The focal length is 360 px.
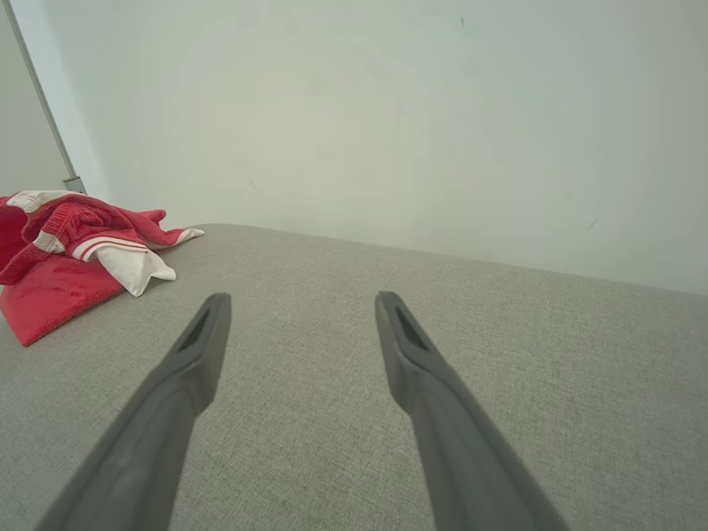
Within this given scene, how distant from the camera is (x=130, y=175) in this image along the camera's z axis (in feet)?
2.889

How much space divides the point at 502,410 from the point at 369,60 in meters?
0.471

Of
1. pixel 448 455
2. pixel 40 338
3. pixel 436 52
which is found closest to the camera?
pixel 448 455

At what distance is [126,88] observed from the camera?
0.751 metres

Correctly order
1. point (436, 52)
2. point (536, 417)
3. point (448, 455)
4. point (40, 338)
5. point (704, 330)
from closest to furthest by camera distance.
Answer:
point (448, 455) → point (536, 417) → point (704, 330) → point (40, 338) → point (436, 52)

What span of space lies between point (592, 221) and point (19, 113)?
1.160 metres

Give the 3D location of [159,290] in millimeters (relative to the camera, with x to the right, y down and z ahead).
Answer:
(-204, 27, 362)

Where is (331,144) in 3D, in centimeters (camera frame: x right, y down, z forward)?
(-3.7, -19.5, 58.5)

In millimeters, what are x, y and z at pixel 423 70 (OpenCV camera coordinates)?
(90, -253, 478)

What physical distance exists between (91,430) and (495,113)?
518 millimetres

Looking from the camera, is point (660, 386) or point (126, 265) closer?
point (660, 386)

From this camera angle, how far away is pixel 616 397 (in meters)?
0.221

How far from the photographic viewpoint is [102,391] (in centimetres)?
24.8

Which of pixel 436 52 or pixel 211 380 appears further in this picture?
pixel 436 52

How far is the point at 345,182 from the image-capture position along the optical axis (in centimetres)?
60.2

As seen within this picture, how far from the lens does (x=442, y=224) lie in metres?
0.558

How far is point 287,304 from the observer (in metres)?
0.320

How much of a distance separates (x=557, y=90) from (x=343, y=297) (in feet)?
1.134

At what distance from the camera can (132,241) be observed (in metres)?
0.373

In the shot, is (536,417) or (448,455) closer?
(448,455)

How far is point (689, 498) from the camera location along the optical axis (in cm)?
17.0

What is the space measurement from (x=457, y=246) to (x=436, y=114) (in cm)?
19.1

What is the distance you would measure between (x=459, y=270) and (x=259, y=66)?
1.549ft
